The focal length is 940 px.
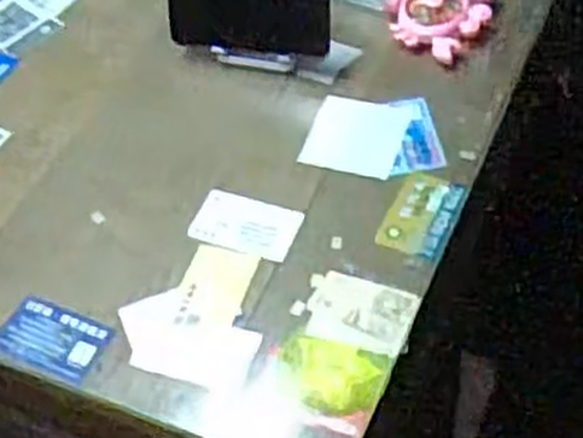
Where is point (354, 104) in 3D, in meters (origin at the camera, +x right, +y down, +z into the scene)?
(0.060, -0.110, 0.906)

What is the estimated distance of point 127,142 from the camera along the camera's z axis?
0.926 meters

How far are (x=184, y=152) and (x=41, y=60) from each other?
0.236 metres

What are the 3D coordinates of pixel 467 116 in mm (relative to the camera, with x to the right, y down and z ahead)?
(167, -97, 893)

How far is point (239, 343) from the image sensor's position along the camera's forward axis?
0.744 meters

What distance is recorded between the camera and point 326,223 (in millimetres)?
815

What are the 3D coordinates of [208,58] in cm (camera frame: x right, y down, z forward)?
(-8.7, -16.8, 98.9)

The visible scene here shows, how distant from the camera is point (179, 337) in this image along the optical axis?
2.466 ft

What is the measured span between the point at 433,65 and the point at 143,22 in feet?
1.091

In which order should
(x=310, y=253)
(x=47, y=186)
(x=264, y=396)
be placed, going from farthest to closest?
(x=47, y=186) → (x=310, y=253) → (x=264, y=396)

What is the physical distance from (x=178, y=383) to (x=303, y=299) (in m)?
0.119

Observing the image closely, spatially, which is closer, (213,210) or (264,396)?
(264,396)

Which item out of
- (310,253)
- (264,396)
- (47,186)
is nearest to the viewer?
(264,396)

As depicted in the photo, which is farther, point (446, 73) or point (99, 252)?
point (446, 73)

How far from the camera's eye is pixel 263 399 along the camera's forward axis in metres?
0.712

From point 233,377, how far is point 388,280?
14.6 centimetres

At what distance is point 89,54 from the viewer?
1027mm

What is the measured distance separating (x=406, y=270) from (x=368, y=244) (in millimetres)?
43

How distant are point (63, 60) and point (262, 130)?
26.2cm

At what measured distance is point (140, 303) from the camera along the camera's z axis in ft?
2.557

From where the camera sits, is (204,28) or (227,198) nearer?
(227,198)

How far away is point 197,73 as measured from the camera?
0.978 meters

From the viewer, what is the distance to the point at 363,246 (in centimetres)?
79.0
